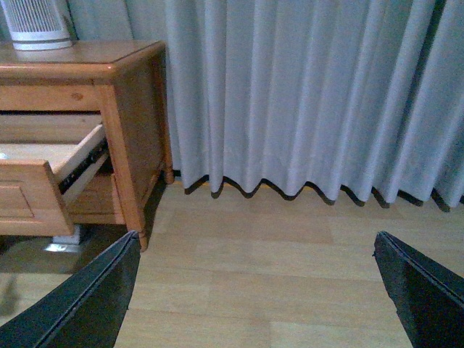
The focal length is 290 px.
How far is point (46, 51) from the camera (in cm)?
64.1
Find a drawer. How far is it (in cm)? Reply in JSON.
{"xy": [80, 97], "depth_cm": 53.7}
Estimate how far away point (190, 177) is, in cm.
101.2
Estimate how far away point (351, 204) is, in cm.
104.3
